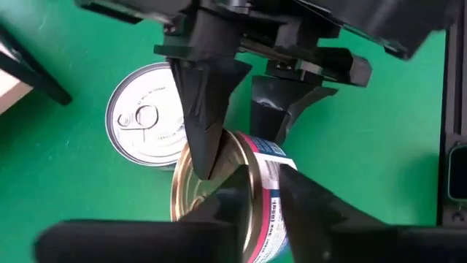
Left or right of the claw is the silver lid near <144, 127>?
Easy: left.
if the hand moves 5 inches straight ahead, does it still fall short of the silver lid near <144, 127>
No
